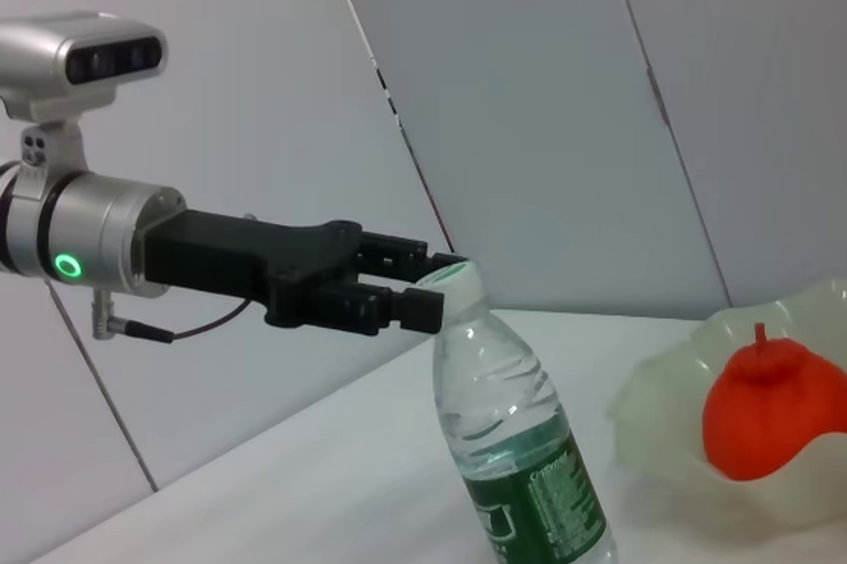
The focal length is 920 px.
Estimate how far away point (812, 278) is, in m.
0.68
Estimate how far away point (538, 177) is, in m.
0.88
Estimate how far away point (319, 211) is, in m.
0.98
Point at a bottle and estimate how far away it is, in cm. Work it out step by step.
Position in the image: (523, 474)
Edges: (454, 460), (566, 416)
Apparent span = sqrt((566 - 454)**2 + (460 - 416)**2) = 120 px
Actual span ~ 5.8 cm
Distance from the camera = focal length * actual span / apparent span = 920 * 5.8 / 120 = 44.5 cm
